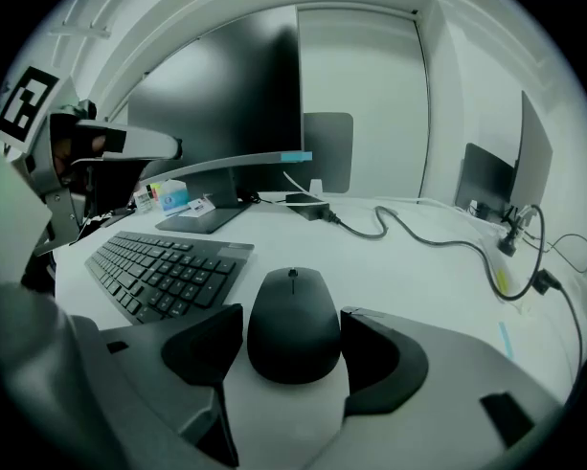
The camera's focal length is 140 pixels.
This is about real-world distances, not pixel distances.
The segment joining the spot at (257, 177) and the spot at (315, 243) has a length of 13.7 in.
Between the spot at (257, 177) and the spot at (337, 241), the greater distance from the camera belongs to the spot at (257, 177).
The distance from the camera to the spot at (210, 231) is 9.6 in.
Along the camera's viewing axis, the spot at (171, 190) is 14.0 in out.
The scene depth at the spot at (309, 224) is 10.6 in.
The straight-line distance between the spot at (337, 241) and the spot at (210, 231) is 8.8 in.
